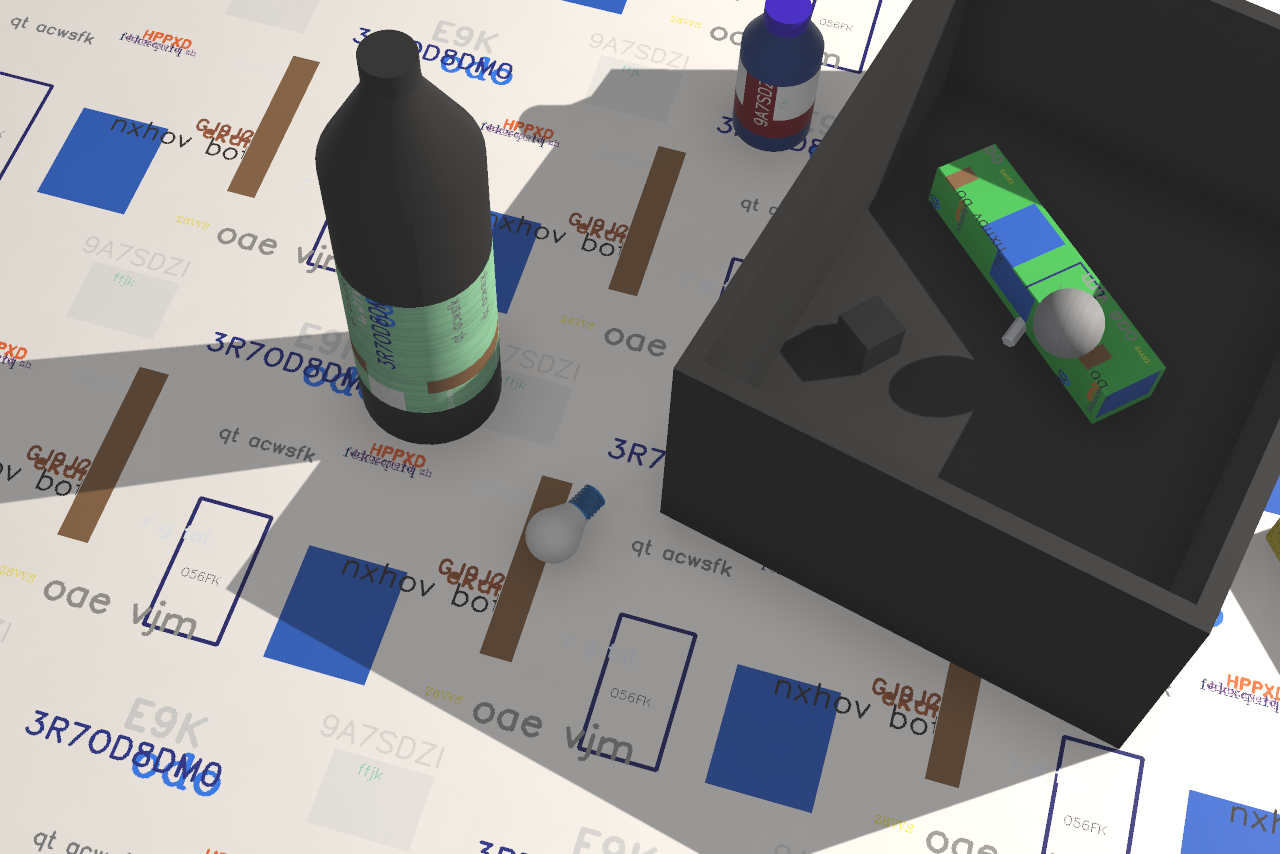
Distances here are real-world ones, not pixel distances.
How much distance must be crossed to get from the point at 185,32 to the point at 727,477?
21.25 inches

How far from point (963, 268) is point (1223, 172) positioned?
18.3 cm

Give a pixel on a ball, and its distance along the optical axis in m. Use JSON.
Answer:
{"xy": [1068, 323], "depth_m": 1.087}

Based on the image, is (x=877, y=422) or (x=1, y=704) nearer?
(x=1, y=704)

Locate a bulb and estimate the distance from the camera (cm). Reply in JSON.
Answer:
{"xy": [562, 526], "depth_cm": 106.2}

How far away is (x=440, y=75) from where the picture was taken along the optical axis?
4.144 feet

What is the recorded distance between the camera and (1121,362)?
1120 mm

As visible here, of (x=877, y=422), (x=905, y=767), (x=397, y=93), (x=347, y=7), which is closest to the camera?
(x=397, y=93)

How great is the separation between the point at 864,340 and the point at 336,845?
1.433 feet

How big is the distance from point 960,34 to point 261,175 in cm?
47.8

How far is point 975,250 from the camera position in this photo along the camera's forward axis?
1187 mm

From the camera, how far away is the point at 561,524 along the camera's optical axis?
1062 mm

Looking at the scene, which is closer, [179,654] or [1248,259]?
[179,654]

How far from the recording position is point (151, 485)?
1102 millimetres

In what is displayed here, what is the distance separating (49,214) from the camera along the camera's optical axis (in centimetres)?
119.6

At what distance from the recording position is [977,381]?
1153 millimetres

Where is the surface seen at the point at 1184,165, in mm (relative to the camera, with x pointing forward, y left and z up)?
(1211, -362, 174)

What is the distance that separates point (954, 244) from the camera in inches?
47.38

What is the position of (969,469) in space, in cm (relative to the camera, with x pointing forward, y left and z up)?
(112.2, -20.3, -2.6)
